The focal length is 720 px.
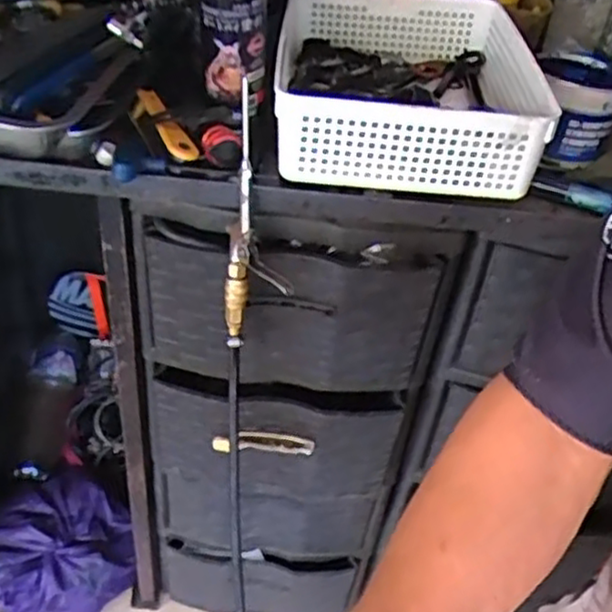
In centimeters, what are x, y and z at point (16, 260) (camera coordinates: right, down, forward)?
(-43.7, -7.0, 108.8)

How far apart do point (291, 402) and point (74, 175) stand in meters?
0.346

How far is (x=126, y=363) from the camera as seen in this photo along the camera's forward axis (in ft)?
2.805

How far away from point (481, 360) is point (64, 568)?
753mm

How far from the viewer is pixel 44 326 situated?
1302 mm

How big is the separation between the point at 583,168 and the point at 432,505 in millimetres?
478

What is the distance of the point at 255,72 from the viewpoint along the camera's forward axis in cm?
72.4

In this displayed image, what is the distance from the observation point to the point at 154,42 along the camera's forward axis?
76.0 cm

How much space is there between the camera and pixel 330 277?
2.325 ft

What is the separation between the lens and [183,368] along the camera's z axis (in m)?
0.822

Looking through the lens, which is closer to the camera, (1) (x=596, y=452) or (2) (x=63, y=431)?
(1) (x=596, y=452)

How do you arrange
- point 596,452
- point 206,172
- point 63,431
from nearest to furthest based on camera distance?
point 596,452
point 206,172
point 63,431

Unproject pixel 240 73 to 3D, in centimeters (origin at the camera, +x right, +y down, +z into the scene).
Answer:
(-6.5, -23.4, 72.1)

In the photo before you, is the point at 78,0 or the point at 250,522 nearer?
the point at 78,0

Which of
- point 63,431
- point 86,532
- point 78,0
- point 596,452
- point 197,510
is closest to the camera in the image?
point 596,452

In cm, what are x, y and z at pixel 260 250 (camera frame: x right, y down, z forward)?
(-4.4, -5.3, 69.8)

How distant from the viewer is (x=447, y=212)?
66.4cm

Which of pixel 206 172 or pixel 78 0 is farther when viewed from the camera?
pixel 78 0

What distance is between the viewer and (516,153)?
0.617m

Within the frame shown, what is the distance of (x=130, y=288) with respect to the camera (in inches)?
31.08

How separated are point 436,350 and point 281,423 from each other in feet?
0.652

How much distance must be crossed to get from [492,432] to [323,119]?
1.029ft

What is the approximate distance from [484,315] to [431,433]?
0.724ft
